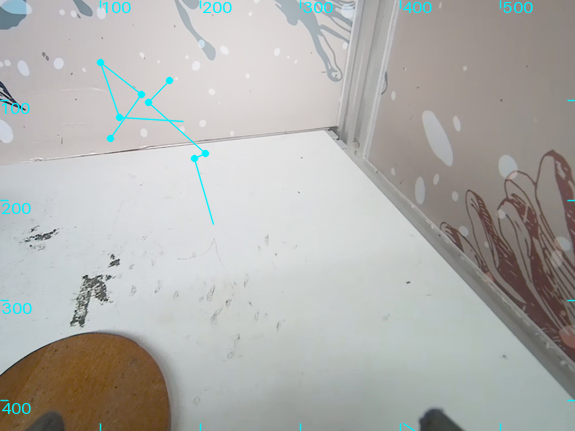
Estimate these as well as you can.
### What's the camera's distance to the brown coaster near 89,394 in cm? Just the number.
18.5

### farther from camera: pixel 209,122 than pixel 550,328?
yes

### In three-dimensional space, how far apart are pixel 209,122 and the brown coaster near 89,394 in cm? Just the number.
36.4

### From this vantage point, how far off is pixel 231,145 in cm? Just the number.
45.1

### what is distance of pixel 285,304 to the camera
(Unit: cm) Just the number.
26.1

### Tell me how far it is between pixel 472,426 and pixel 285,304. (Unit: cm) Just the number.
12.5

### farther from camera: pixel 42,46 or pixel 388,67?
pixel 388,67

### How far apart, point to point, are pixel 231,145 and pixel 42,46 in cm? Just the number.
23.8

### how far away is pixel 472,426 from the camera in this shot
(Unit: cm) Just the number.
20.9

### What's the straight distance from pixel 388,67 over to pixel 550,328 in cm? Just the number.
31.2

